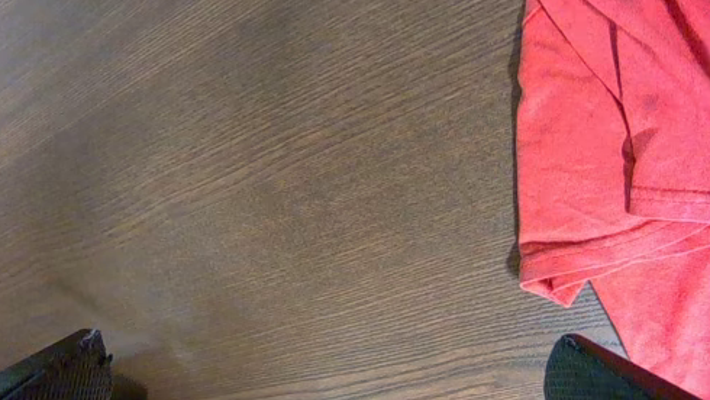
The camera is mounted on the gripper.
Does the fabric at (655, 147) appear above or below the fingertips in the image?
The fabric at (655, 147) appears above the fingertips in the image.

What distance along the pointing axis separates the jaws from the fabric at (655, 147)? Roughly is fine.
About 6 in, forward only.

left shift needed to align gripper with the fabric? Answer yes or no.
no

